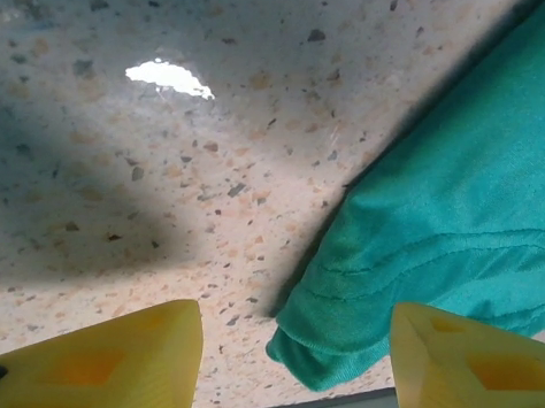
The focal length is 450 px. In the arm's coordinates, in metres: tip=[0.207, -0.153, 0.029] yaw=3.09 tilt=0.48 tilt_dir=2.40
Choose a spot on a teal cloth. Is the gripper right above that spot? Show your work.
Teal cloth: at (521, 177)
Spot straight below the gripper: (264, 247)
Offset right in the image ≈ 0.066 m
Offset up in the image ≈ 0.008 m
Image right, in the arm's axes = (cos(yaw), sin(yaw)) = (cos(3.09), sin(3.09)) = (-0.999, 0.052)
Image up, in the arm's axes = (-sin(yaw), cos(yaw)) = (-0.052, -0.999)
Move = offset right × image right + offset up × image up = 0.066 × (-0.999, 0.052) + 0.008 × (-0.052, -0.999) = (-0.066, -0.005) m
Goal = tip + move = (0.207, -0.153) + (-0.066, -0.005) = (0.141, -0.158) m
Length of the move = √((-0.066)² + (-0.005)²) = 0.066 m
Lined up (within 0.02 m)? 0.066 ≥ 0.02, so no
